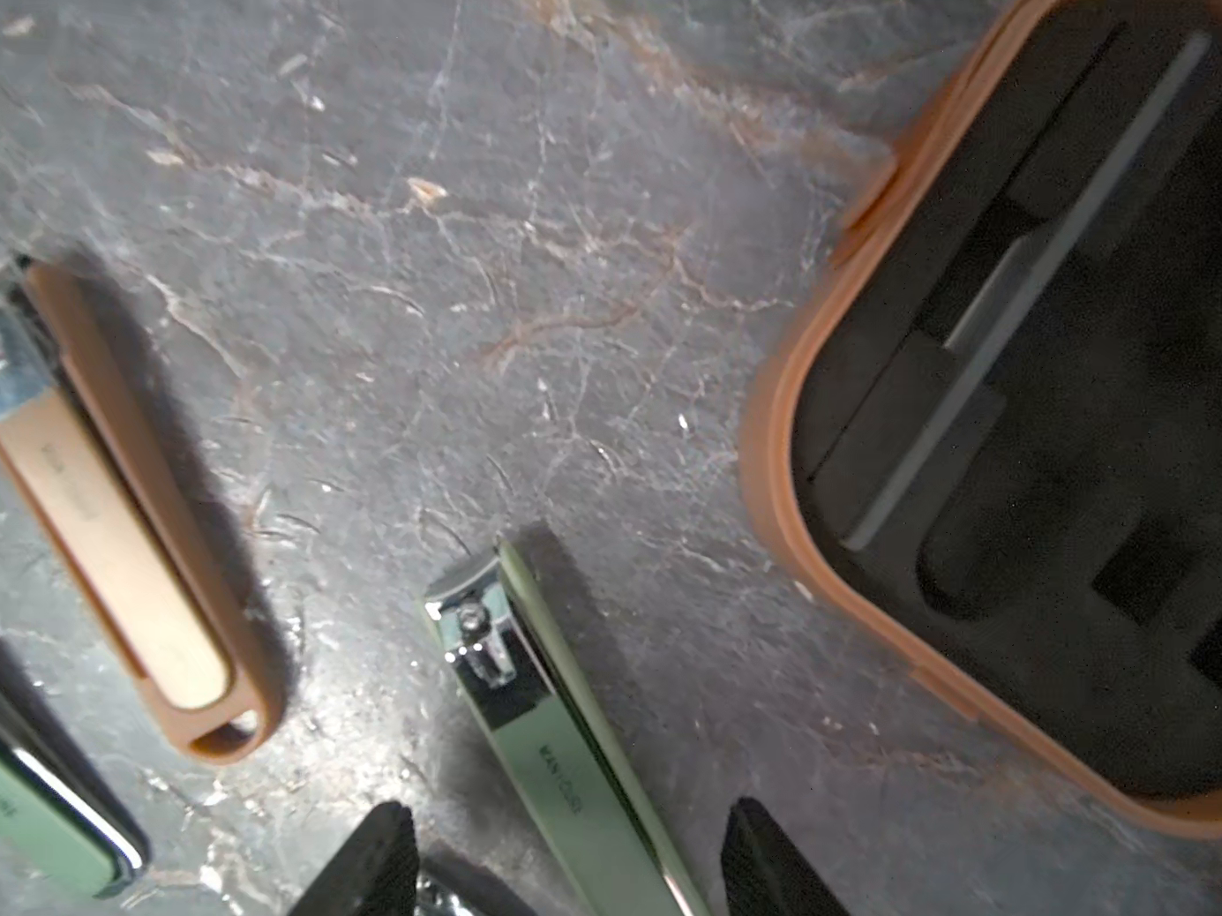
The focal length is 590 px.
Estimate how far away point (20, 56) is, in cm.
10.8
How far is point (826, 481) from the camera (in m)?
0.095
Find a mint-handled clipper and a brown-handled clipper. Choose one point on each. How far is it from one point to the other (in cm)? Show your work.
Mint-handled clipper: pixel (498, 633), depth ≈ 10.4 cm
Brown-handled clipper: pixel (74, 442), depth ≈ 9.8 cm
Gap in the image plane ≈ 7.5 cm
Depth gap = 10.4 - 9.8 = 0.6 cm
Straight-line distance = sqrt(gap in the image plane^2 + depth gap^2) = sqrt(7.5^2 + 0.6^2) = 7.5 cm
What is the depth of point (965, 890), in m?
0.115
